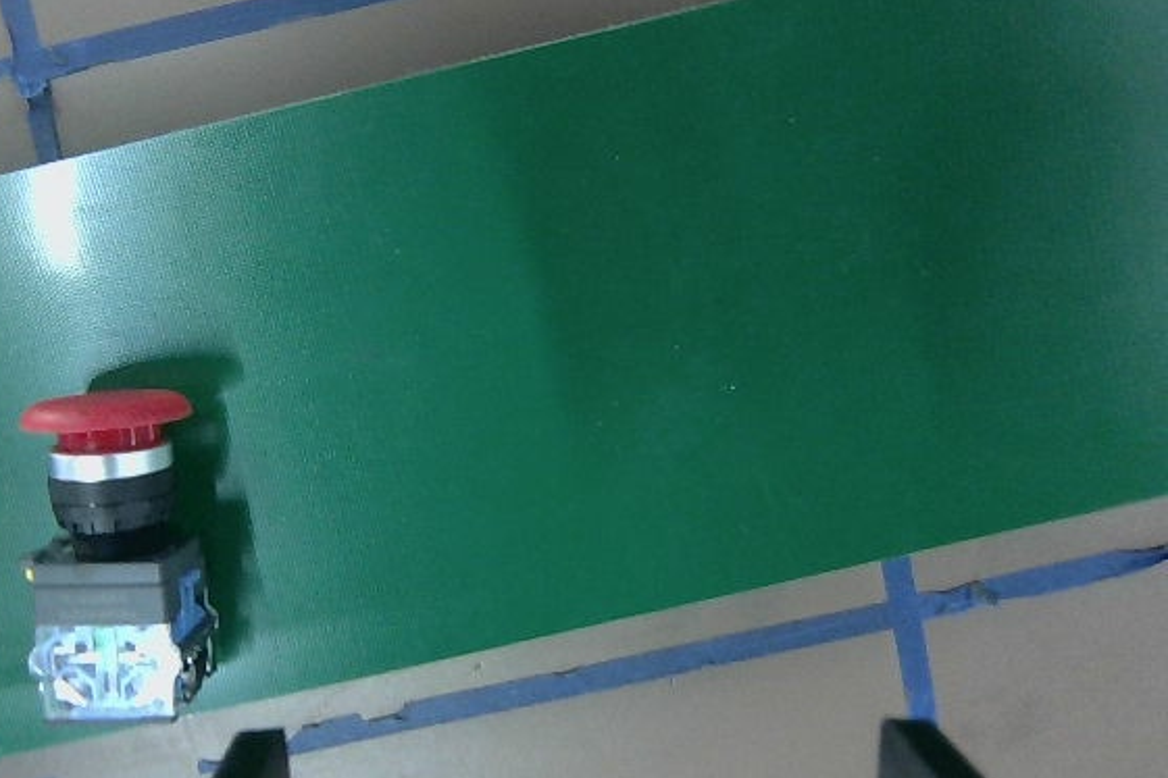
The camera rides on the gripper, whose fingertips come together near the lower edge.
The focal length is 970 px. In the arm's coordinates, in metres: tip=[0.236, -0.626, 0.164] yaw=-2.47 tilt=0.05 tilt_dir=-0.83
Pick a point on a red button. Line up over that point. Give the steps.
Red button: at (96, 421)
Going straight down, the gripper lands at: (556, 598)
Gap right in the image ~ -0.112 m
Gap up in the image ~ 0.051 m
Image right, in the arm's axes = (cos(yaw), sin(yaw)) = (cos(-2.47), sin(-2.47)) = (-0.783, -0.622)
Image up, in the arm's axes = (-sin(yaw), cos(yaw)) = (0.622, -0.783)
Move = gap right * image right + gap up * image up = -0.112 * (-0.783, -0.622) + 0.051 * (0.622, -0.783) = (0.119, 0.030) m
Target = tip + move = (0.236, -0.626) + (0.119, 0.030) = (0.355, -0.596) m
Length of the move = sqrt(0.119**2 + 0.030**2) = 0.123 m
Lined up already (within 0.02 m)? 0.123 >= 0.02, so no
